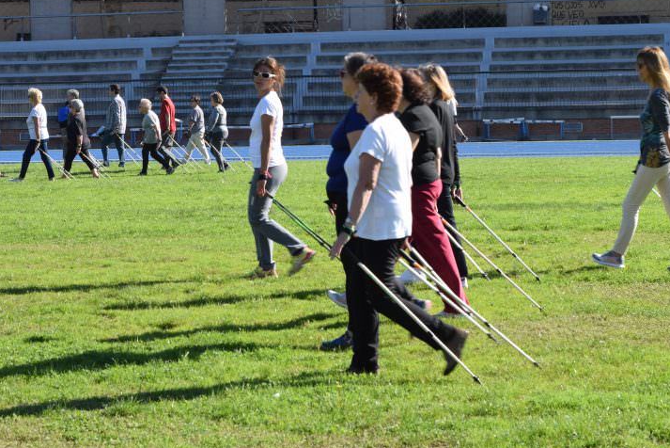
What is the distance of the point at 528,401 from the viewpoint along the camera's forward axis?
6670 millimetres

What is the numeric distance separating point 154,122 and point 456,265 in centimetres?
1598

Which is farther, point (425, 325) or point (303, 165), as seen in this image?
point (303, 165)

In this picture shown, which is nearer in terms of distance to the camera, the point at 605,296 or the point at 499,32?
the point at 605,296

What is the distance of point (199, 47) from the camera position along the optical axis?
41.6 meters

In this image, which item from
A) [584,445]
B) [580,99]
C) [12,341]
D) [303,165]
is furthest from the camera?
[580,99]

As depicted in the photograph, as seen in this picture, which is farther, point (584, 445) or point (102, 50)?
point (102, 50)

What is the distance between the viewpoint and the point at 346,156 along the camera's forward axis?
8800mm

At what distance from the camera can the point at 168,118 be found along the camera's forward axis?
25.3 m

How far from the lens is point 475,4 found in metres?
41.7

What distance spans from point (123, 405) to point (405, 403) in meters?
1.55

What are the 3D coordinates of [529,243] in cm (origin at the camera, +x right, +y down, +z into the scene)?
(205, 20, 1310)

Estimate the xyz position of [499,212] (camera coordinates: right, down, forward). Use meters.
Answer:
(2.14, -0.15, 16.13)

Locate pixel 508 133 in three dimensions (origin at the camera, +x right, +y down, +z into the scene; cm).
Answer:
(501, -262, 3566)

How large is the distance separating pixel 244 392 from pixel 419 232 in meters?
2.22

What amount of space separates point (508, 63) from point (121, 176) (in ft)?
57.9

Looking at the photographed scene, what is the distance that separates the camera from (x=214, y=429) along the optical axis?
637 cm

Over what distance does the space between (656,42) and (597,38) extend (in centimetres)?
183

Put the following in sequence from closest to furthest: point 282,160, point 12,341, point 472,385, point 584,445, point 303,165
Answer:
point 584,445 → point 472,385 → point 12,341 → point 282,160 → point 303,165

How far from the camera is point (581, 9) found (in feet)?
138

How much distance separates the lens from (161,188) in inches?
828

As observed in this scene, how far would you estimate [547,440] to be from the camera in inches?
236

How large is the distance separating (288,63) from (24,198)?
68.2ft
